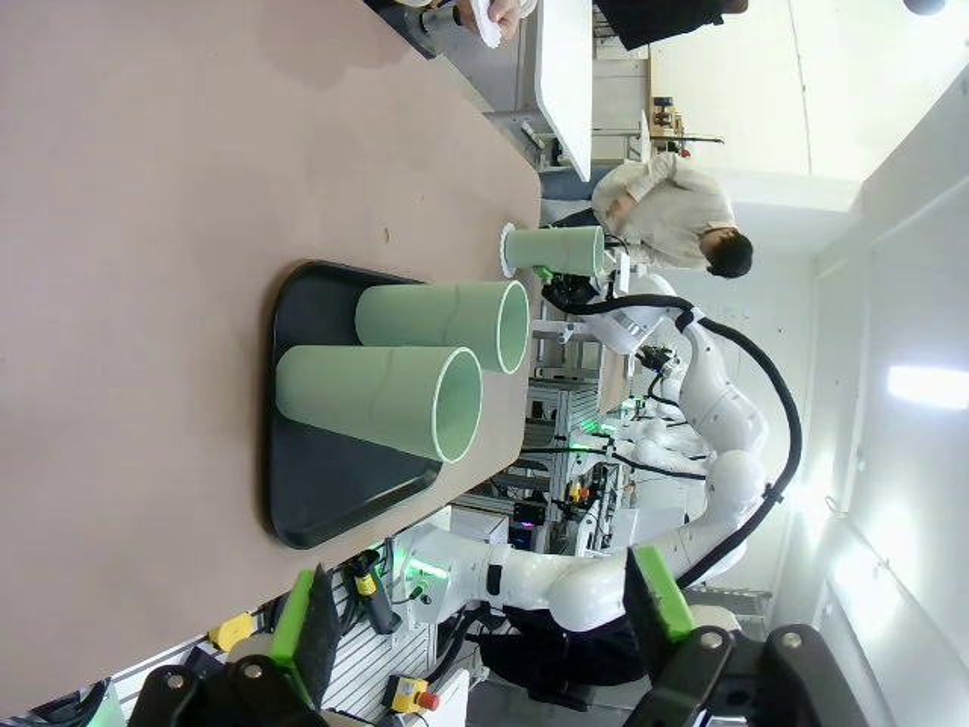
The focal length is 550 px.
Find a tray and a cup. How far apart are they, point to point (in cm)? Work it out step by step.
Tray: at (327, 480), depth ≈ 52.3 cm
Cup: at (409, 400), depth ≈ 37.3 cm
Gap across the image ≈ 13.6 cm
Depth gap = 52.3 − 37.3 = 15.0 cm
Straight-line distance = √(gap across the image² + depth gap²) = √(13.6² + 15.0²) = 20.2 cm
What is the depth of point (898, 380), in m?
2.666
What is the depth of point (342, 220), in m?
0.506
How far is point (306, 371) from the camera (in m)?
0.421
